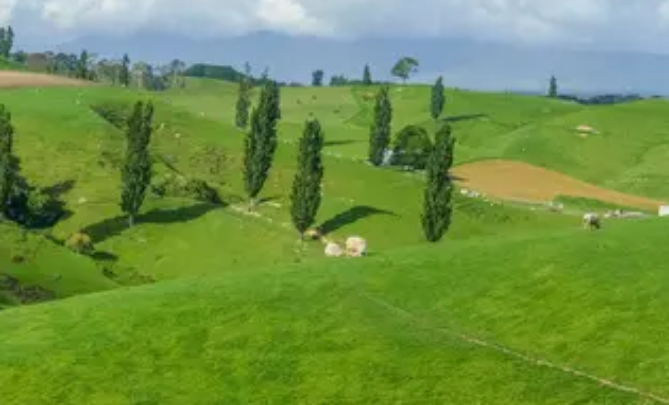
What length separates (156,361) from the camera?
4411 cm

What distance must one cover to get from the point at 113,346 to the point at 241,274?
1268cm

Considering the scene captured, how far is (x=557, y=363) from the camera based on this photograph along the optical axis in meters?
44.0

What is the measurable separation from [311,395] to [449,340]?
6.95 meters

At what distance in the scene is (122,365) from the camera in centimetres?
4358

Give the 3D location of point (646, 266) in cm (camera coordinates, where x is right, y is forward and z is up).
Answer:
(1229, 5306, -250)

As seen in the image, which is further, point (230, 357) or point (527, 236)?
point (527, 236)

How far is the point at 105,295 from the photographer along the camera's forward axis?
182 feet

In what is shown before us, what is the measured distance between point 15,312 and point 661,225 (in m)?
28.9

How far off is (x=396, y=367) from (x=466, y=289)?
9258mm

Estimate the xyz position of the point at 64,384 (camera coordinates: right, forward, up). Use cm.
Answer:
(-829, 4159, -561)

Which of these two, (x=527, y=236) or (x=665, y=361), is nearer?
(x=665, y=361)

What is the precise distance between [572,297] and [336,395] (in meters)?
12.5

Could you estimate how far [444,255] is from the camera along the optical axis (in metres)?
57.1

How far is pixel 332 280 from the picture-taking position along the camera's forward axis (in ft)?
175

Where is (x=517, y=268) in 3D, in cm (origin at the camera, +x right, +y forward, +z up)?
(730, 5387, -263)

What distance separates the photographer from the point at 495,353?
44.9 m

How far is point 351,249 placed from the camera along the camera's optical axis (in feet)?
235

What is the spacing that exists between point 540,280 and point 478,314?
4236mm

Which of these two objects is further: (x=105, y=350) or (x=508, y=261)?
(x=508, y=261)

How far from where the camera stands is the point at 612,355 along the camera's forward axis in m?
44.2
